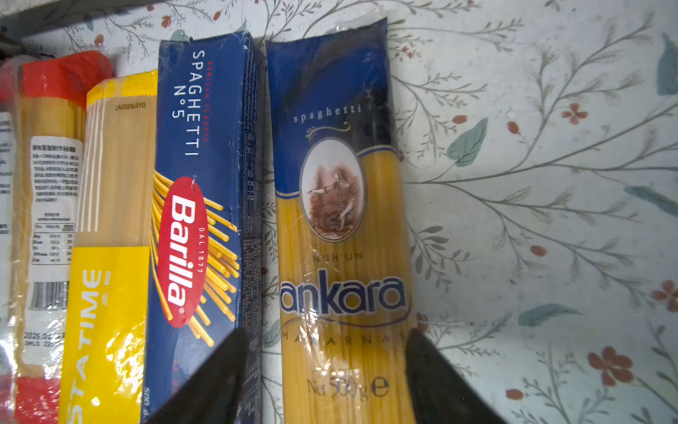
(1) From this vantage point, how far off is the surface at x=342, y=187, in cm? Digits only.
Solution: 14.2
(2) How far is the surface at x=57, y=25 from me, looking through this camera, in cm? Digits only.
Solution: 24.4
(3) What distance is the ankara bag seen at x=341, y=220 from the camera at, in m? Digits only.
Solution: 0.140
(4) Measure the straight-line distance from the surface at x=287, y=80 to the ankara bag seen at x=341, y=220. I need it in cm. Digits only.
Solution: 9.3
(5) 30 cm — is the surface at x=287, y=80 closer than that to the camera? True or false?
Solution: true
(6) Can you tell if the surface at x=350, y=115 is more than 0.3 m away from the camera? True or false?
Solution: false
